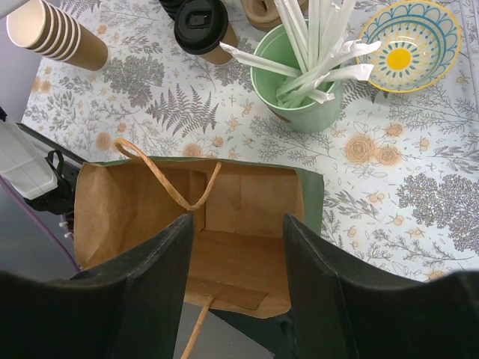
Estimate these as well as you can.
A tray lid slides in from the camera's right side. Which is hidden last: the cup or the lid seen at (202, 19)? the lid
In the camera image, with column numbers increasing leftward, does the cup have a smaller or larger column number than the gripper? smaller
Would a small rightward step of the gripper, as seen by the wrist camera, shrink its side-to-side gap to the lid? no
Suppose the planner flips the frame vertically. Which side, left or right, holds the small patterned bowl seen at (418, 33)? right
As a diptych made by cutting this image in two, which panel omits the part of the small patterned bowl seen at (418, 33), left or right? left
